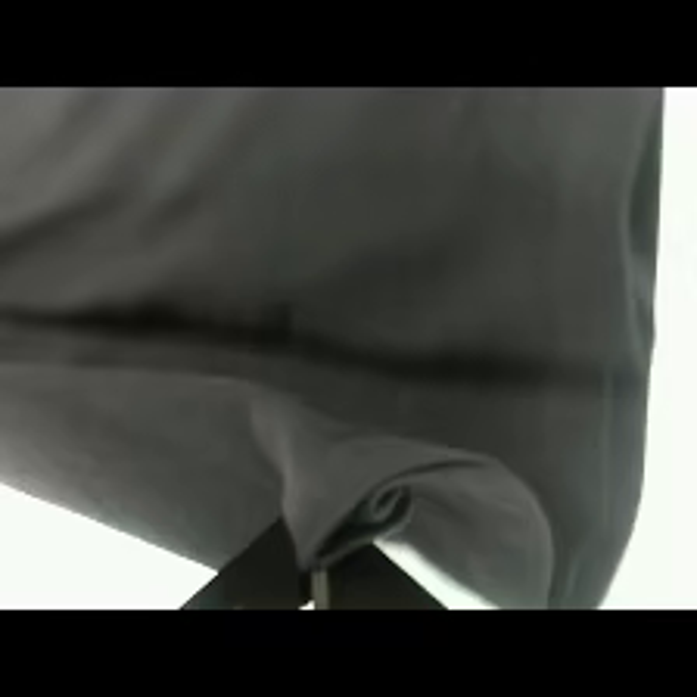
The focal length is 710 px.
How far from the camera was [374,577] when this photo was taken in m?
0.144

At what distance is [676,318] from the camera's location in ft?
0.634

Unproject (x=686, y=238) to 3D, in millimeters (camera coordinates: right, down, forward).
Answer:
(100, -39, 187)

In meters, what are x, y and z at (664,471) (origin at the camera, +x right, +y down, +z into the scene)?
(0.103, 0.024, 0.204)

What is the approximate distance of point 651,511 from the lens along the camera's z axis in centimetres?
21.0

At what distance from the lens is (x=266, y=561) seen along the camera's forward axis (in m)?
0.152

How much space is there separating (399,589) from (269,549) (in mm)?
34

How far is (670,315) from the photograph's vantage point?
0.636 feet

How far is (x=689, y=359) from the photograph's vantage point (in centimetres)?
19.3

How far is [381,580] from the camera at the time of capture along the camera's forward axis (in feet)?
0.470

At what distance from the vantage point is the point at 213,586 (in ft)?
0.459

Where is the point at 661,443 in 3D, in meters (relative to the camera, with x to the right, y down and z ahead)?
(0.102, 0.016, 0.203)

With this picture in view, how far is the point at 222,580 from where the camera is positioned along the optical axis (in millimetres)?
142
